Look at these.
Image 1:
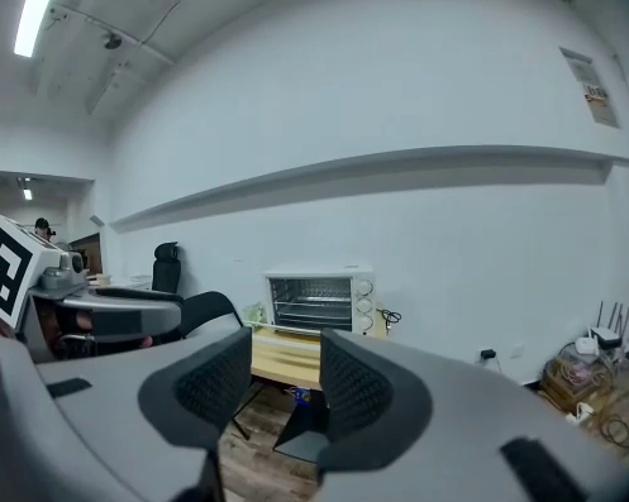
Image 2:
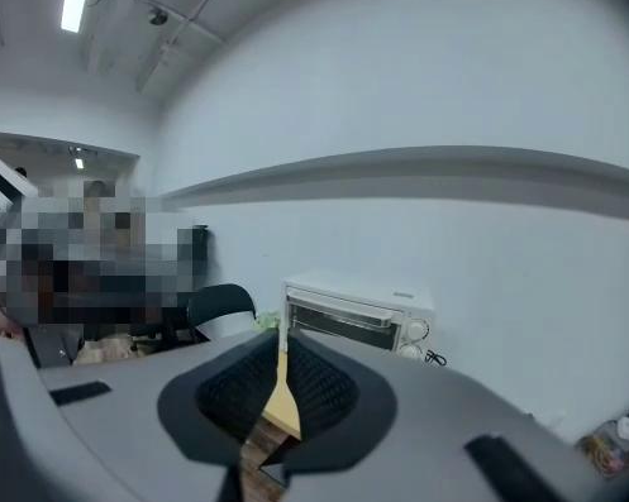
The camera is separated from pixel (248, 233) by 1286 millimetres.
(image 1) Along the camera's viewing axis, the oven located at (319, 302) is 943 millimetres out.
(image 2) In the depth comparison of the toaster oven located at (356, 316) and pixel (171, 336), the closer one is the toaster oven located at (356, 316).
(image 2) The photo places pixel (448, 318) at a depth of 738 millimetres.
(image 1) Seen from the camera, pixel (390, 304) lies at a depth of 1041 millimetres.
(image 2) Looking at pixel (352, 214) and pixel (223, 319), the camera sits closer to pixel (352, 214).
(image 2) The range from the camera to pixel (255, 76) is 1000 millimetres.
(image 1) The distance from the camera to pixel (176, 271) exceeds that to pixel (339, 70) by 511 millimetres.
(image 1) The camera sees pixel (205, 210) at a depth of 1361 millimetres.
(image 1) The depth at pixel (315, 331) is 730 millimetres.
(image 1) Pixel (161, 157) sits 1290 millimetres from the camera.
